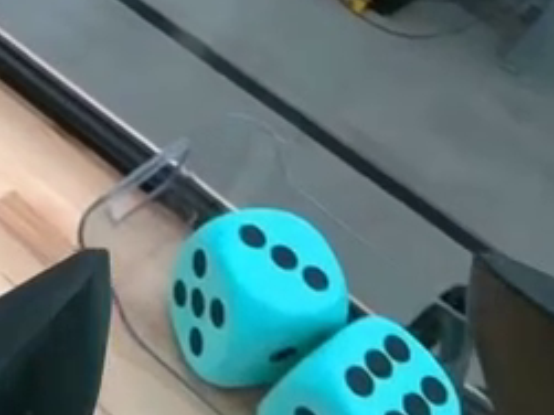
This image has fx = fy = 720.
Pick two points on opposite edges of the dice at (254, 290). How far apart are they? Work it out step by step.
Physical span ~ 10.8 cm
Opposite edges: (181, 348), (323, 236)
Apparent span = sqrt((323 - 181)**2 + (348 - 236)**2) = 181 px
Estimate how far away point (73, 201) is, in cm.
49.3
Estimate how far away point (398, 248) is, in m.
1.953
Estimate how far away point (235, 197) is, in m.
0.497
